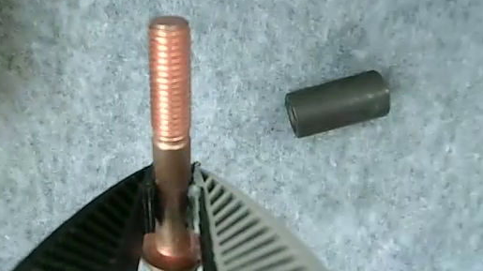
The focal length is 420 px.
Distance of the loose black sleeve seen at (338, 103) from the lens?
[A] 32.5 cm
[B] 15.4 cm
B
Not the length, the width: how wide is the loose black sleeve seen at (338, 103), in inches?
0.7 in
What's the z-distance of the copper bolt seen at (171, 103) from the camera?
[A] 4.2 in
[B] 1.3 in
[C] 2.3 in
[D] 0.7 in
A
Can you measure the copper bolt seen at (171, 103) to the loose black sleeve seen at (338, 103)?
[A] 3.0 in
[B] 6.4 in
A
